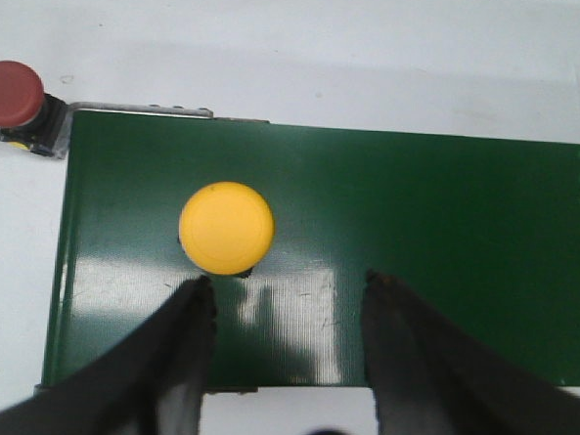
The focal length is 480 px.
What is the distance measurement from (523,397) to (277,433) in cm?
28.7

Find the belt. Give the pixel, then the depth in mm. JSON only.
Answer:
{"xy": [413, 231], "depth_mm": 283}

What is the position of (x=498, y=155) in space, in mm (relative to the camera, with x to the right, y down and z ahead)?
(128, -38, 296)

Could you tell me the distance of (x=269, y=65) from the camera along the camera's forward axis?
0.36 meters

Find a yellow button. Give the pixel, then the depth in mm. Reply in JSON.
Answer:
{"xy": [225, 229], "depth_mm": 188}

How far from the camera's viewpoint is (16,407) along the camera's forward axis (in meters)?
0.07

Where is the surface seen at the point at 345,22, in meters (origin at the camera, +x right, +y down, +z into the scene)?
(0.044, -0.152, 0.371)

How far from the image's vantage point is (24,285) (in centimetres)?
31.4

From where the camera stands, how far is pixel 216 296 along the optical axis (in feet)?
0.87

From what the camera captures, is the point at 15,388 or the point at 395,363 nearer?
the point at 395,363

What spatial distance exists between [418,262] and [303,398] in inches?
5.02

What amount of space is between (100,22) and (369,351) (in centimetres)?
32.4

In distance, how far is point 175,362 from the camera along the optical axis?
0.09 m

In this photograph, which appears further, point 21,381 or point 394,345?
point 21,381

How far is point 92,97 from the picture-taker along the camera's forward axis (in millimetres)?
336

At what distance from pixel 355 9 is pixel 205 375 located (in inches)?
13.11

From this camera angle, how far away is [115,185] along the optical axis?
26.4 centimetres

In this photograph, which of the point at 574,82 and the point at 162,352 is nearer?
the point at 162,352

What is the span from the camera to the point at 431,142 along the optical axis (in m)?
0.29
